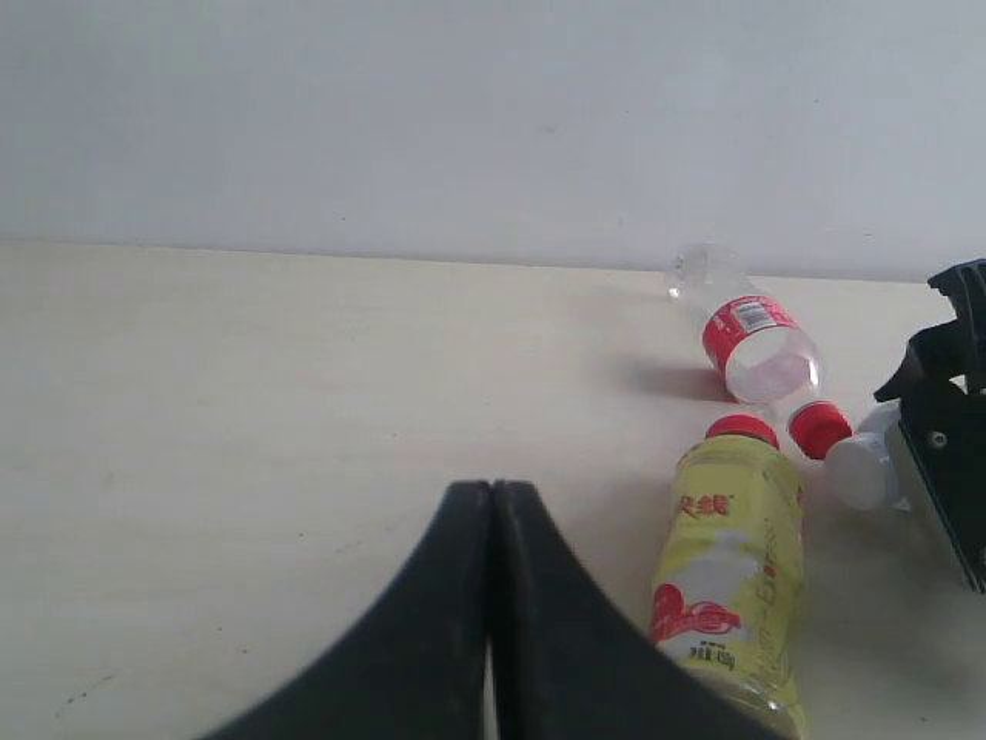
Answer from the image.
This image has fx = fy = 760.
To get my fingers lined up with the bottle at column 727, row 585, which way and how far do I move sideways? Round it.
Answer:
9 cm to the right
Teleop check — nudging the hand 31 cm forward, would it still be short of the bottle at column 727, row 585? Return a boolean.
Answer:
false
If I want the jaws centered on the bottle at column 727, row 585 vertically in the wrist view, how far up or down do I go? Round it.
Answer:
13 cm down
